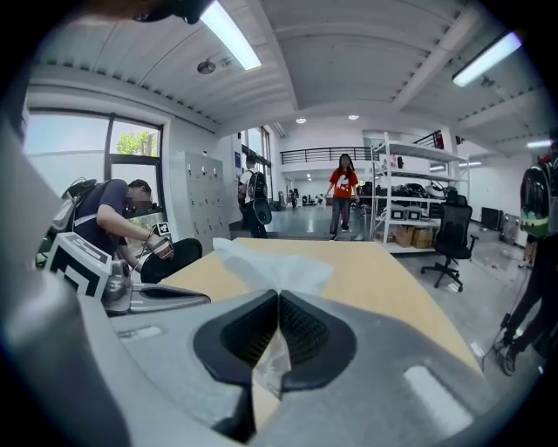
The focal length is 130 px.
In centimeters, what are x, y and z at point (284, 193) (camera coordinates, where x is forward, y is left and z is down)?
(514.6, -11.8, -125.7)

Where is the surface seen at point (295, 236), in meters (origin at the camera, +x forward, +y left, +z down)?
(2.786, -0.286, 0.238)

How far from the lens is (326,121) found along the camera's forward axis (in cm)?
392.8

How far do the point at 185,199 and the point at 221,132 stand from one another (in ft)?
6.11

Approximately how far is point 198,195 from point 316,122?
4.72m

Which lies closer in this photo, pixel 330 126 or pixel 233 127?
pixel 233 127

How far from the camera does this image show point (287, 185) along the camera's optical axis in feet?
16.66

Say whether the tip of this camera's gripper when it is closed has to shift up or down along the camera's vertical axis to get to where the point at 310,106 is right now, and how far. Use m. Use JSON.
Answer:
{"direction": "up", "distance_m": 2.160}

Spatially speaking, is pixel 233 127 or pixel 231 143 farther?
pixel 231 143

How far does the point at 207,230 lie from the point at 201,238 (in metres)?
0.18

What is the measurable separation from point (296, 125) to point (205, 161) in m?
4.03

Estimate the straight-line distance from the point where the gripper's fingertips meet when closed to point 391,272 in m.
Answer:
0.56

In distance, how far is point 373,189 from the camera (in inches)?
79.62

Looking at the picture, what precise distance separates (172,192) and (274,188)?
373.7 cm

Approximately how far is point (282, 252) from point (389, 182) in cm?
183.6

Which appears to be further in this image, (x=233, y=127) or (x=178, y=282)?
(x=233, y=127)

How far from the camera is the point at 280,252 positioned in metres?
0.70

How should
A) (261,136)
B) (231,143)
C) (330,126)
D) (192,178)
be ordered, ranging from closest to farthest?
(192,178) < (231,143) < (330,126) < (261,136)

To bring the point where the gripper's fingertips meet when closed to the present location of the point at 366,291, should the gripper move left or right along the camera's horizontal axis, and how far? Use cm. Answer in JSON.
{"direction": "right", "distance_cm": 28.3}

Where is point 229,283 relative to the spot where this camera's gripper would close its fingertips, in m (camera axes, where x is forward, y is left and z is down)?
(0.347, 0.188, 0.166)

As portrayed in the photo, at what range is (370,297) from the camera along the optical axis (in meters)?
0.33

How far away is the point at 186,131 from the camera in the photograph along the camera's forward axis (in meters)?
1.73

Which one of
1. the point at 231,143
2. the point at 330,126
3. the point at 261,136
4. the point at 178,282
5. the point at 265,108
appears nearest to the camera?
the point at 178,282

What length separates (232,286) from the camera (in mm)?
434

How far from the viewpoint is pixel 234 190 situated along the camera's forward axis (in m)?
3.27

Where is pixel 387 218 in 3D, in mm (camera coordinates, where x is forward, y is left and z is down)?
(1606, -1529, -92)

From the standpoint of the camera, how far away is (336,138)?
4.02 meters
